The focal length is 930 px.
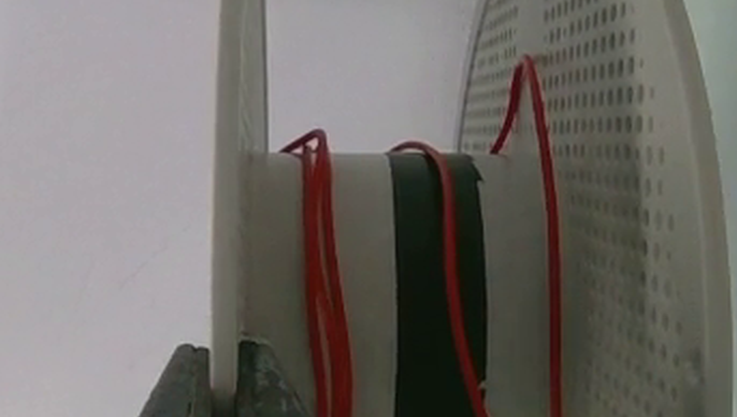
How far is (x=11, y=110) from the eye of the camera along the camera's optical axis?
2.752 feet

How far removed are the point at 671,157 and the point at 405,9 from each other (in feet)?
2.571

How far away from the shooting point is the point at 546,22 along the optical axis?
0.206 meters

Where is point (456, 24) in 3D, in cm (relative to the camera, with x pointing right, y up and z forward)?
(8.0, 17.5, 91.7)

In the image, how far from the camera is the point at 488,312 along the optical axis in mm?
197

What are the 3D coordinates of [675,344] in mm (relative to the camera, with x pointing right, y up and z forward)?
(46, -21, 147)

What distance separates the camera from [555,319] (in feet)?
0.635

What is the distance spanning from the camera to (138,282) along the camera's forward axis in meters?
0.831

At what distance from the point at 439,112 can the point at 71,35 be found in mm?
357

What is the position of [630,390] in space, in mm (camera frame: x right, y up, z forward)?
(43, -31, 162)

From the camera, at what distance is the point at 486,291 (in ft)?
0.650

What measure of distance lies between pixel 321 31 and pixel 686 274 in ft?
2.556

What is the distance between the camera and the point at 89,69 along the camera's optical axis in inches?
33.68

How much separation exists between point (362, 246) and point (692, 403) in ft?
0.259

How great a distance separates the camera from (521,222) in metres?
0.203

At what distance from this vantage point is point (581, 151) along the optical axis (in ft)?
0.611
